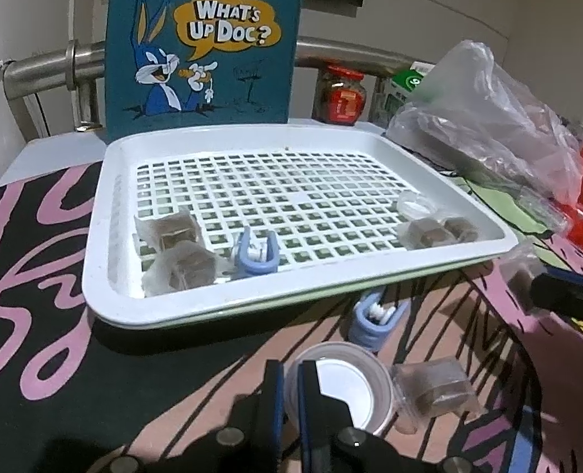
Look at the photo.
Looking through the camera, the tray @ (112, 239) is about 181mm away.
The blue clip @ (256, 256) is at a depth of 195mm.
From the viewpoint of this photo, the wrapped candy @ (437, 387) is 141mm away.
